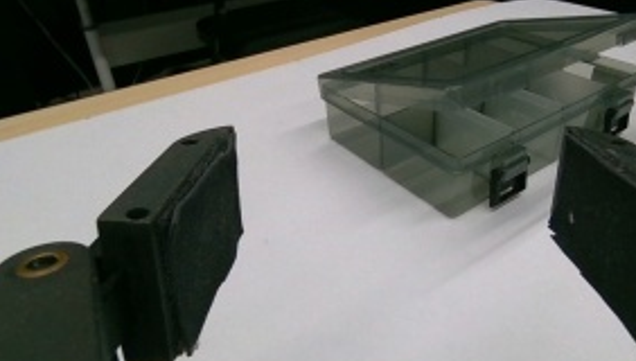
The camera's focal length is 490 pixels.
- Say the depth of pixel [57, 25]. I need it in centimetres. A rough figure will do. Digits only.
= 163
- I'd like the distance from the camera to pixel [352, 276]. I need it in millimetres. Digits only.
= 246
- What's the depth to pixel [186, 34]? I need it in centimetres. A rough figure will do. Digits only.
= 175
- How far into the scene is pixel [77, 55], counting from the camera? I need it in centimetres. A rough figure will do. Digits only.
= 169
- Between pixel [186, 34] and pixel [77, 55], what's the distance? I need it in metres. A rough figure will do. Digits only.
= 0.35
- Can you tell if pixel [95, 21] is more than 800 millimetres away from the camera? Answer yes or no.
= yes
